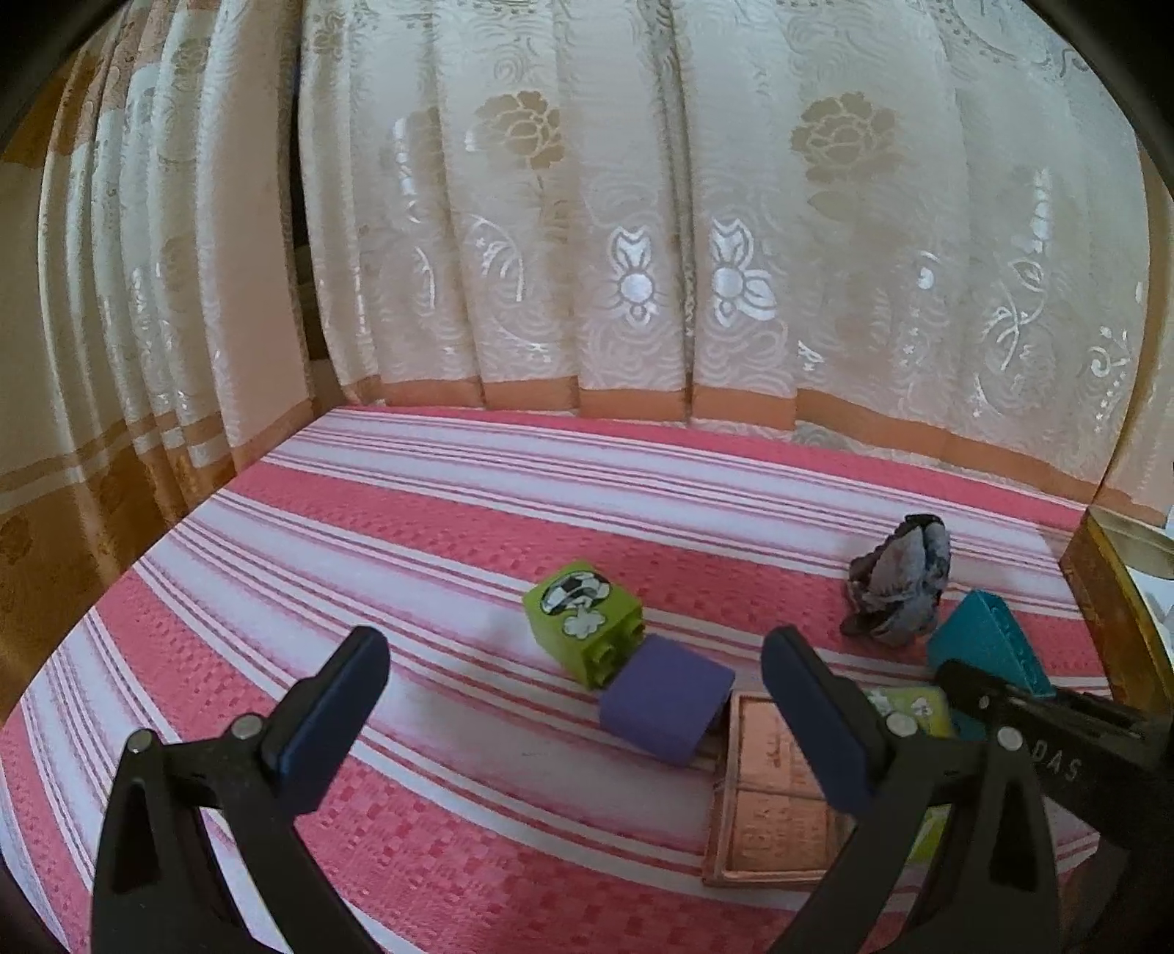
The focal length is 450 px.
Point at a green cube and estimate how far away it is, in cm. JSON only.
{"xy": [585, 621], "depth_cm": 16.5}
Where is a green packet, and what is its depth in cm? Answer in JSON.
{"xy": [927, 704], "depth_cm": 11.9}
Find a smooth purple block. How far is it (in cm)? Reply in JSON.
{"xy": [666, 697], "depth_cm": 14.8}
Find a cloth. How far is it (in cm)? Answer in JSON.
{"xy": [483, 820], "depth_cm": 12.6}
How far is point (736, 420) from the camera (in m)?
0.358
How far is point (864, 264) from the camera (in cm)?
25.8
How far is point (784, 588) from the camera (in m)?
0.215
